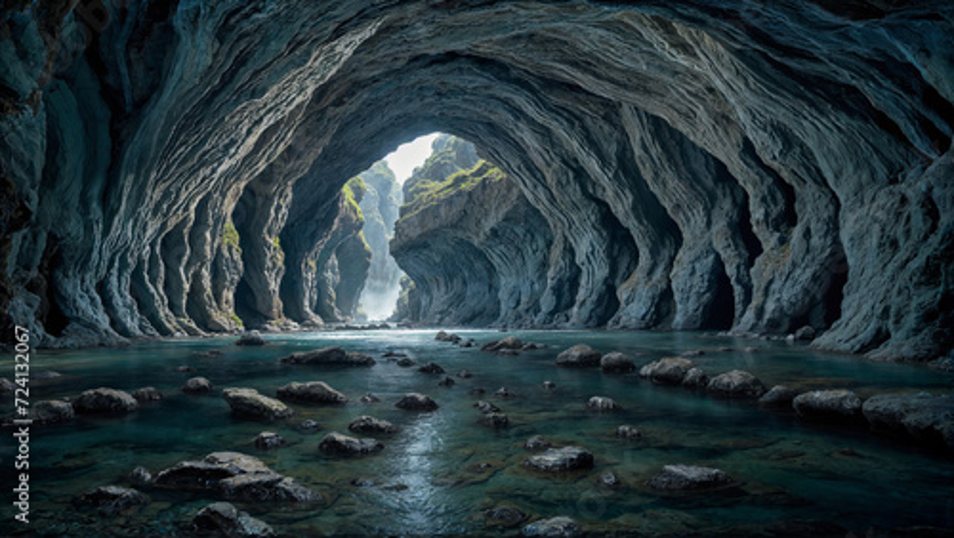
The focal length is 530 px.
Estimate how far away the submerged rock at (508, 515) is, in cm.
316.1
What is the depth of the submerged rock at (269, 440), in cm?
469.9
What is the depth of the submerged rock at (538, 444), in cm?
468.4
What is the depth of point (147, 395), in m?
6.893
